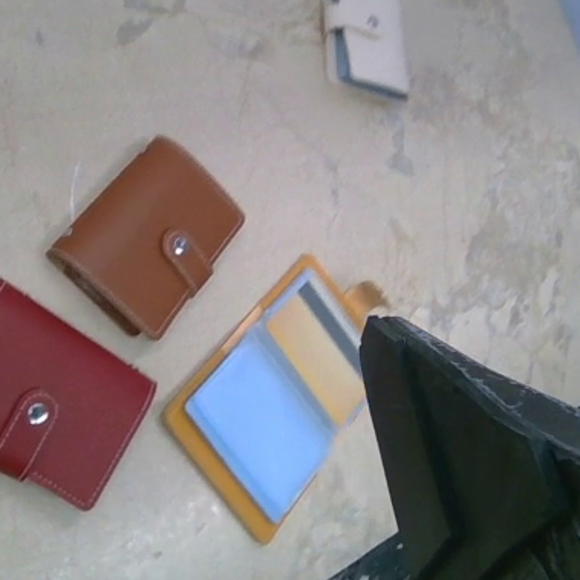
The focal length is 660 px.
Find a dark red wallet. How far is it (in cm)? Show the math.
Location: (66, 400)
Endpoints: (0, 470), (78, 331)
Size in pixels = sqrt((78 - 0)**2 + (470 - 331)**2) = 159 px
Physical size ~ 7.6 cm
Depth = focal length * physical size / size in pixels = 660 * 7.6 / 159 = 31.5 cm
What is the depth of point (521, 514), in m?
0.075
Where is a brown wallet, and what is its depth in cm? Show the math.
Location: (138, 250)
Endpoints: (104, 191), (202, 285)
Size in pixels = sqrt((202 - 104)**2 + (285 - 191)**2) = 136 px
Physical size ~ 8.0 cm
Depth = focal length * physical size / size in pixels = 660 * 8.0 / 136 = 38.8 cm
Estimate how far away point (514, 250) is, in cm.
58.9
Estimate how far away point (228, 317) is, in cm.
42.0
